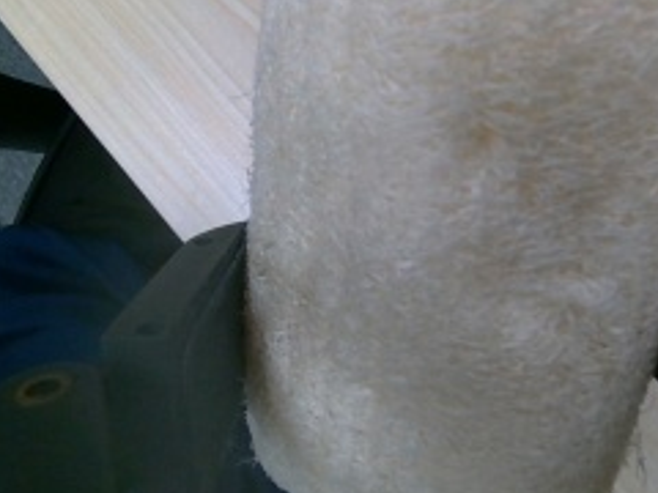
Q1. Which lies at the greater depth: point <322, 357> or point <83, 280>? Return JSON.
A1. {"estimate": "point <83, 280>"}

Q2. Estimate how far from the lens the loofah sponge seen at <492, 212> is. Answer in millimeters. A rough figure will do. Return JSON.
A2. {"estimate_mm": 60}

Q3. Estimate the distance that separates the loofah sponge seen at <492, 212> and point <72, 34>. Answer in millimeters. A rough figure will do. Return JSON.
A3. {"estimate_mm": 239}

Q4. Does the gap between the lens and point <500, 247> exceed 40 mm? Return JSON.
A4. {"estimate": true}

